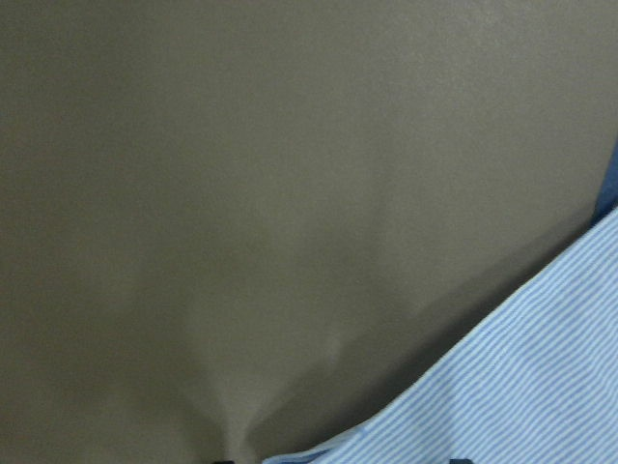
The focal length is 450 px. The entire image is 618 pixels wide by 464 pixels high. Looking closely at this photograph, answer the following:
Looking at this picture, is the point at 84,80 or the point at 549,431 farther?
the point at 549,431

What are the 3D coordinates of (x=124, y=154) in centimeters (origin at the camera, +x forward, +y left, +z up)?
(14.4, 5.9, 2.6)

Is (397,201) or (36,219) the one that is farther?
(397,201)

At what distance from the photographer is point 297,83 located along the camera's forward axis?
15.6cm

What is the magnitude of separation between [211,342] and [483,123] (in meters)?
0.127

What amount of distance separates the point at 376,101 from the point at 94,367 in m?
0.130

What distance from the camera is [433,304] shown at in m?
0.166

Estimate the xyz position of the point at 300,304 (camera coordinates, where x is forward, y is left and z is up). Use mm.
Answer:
(156, 3, -24)

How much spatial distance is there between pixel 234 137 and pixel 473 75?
0.093m

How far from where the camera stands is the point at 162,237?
14.6 centimetres

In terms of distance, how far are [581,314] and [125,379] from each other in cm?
16.1

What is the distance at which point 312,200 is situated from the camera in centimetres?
15.7

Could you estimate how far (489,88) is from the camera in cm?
16.9

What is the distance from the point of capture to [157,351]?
0.145 metres

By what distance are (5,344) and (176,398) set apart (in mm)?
54

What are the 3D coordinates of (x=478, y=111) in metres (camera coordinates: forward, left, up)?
(0.169, -0.064, 0.046)

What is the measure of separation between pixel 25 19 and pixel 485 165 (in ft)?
0.532

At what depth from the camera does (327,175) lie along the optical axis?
15.8cm

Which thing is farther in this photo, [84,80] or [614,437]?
[614,437]

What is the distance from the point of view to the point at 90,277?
141 mm

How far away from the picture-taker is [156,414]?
145 millimetres
